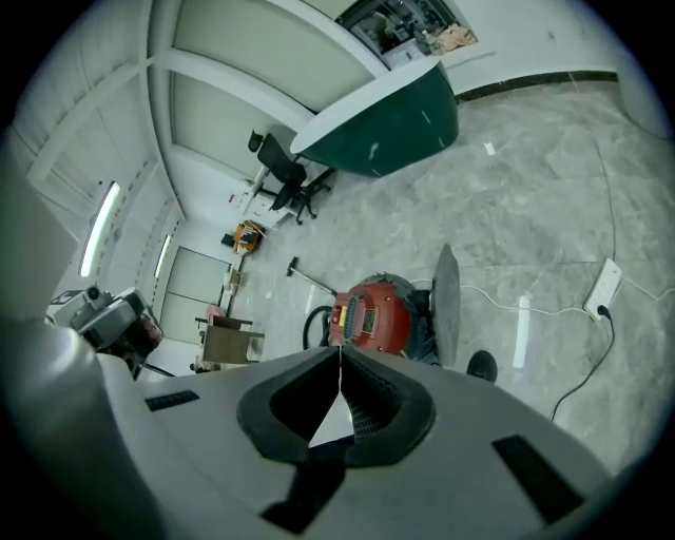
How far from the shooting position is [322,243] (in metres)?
1.562

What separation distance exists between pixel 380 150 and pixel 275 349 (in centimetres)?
212.8

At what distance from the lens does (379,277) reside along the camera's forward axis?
0.505 meters

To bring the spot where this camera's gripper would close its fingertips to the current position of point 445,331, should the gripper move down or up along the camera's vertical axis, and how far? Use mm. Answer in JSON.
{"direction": "down", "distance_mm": 70}

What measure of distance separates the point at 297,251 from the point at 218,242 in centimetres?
485.6

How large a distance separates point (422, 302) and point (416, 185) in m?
0.912

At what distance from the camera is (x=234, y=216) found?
12.402ft

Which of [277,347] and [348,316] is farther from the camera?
[277,347]

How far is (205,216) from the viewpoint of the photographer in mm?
4014

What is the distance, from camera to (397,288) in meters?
0.425

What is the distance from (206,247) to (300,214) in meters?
4.814

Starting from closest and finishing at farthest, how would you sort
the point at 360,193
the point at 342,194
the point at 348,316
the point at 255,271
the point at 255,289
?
the point at 348,316, the point at 360,193, the point at 342,194, the point at 255,289, the point at 255,271

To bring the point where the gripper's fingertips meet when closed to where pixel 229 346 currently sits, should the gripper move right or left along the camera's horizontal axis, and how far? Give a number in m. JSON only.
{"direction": "left", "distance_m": 1.352}

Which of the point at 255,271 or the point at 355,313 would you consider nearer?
the point at 355,313

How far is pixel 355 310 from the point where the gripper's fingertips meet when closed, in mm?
301

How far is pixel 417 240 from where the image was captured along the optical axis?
2.689 feet

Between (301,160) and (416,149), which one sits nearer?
(416,149)

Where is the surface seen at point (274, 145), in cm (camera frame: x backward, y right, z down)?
(-149.7, -73.5, -145.4)

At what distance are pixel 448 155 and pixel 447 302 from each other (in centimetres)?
104.3

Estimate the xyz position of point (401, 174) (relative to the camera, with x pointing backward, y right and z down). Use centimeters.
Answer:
(-104.2, 47.1, -71.6)

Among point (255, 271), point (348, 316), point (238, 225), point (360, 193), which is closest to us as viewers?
point (348, 316)

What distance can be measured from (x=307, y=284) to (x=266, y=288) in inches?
51.50

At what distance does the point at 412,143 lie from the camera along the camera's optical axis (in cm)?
81.3

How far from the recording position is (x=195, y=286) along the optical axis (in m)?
4.651

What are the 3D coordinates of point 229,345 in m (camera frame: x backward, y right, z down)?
(-1.657, -1.357, 0.938)

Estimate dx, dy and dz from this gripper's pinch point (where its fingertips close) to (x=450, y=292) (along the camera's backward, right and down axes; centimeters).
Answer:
(-22.1, 27.1, 0.0)

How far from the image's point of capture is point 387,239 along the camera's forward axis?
3.202ft
